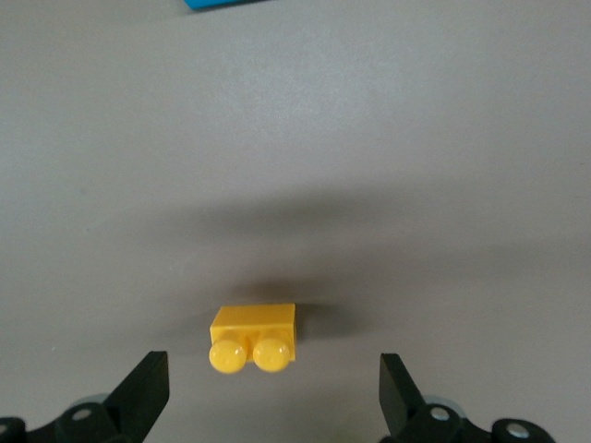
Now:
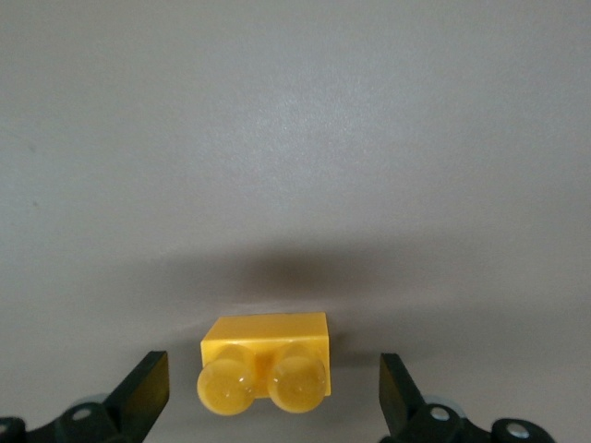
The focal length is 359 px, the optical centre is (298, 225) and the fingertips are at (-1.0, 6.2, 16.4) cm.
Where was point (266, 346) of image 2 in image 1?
[253, 330]
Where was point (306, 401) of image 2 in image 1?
[276, 364]
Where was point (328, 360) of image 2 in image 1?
[293, 339]
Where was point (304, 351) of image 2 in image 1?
[277, 333]
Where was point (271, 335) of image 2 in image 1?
[256, 322]
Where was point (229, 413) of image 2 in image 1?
[230, 371]
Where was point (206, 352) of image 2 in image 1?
[213, 333]
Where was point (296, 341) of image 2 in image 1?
[273, 327]
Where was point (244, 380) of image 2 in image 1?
[238, 353]
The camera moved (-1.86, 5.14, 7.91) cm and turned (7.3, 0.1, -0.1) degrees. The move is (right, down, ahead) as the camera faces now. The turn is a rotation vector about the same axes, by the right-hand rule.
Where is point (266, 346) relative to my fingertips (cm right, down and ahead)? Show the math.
In image 1: (253, 330)
Lens distortion: small
Corrected for the turn = (253, 330) rotated by (-7.3, -0.1, 0.1) degrees = (250, 382)
Shift in y = 382 - 346 = 36 px
Pixels from centre = 382 - 225 = 157 px
Depth = (focal length * move down - pixels from centre * move ahead) / shift = (359 * 5.14 - 157 * 7.91) / 36 = (1845.26 - 1241.87) / 36 = 603.39 / 36 = 16.8 cm
Right of the camera = (x - centre x) * depth / focal length = (266 - 298) * 16.8 / 359 = -1.5 cm
Down from the camera = (y - centre y) * depth / focal length = (346 - 225) * 16.8 / 359 = 5.7 cm
From the fingertips = (right, down, depth) - fingertips = (-1.5, 5.7, 16.8) - (-1.0, 6.2, 16.4) = (-0.5, -0.5, 0.4) cm
If I closed now, would that point be between the fingertips? maybe
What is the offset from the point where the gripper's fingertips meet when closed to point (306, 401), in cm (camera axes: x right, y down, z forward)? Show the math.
In image 1: (276, 364)
Lens distortion: small
Corrected for the turn = (276, 364) rotated by (-7.3, -0.1, 0.1) degrees = (274, 420)
Shift in x = 274 - 306 = -32 px
Pixels from centre = 274 - 298 = -24 px
Depth = (focal length * move right - pixels from centre * move ahead) / shift = (359 * (-1.86) - (-24) * 7.91) / (-32) = (-667.74 - (-189.84)) / (-32) = -477.9 / (-32) = 14.9 cm
Right of the camera = (x - centre x) * depth / focal length = (306 - 298) * 14.9 / 359 = 0.3 cm
Down from the camera = (y - centre y) * depth / focal length = (401 - 225) * 14.9 / 359 = 7.3 cm
From the fingertips = (right, down, depth) - fingertips = (0.3, 7.3, 14.9) - (-1.0, 6.2, 16.4) = (1.3, 1.1, -1.5) cm
If I closed now, would that point be between the fingertips? maybe
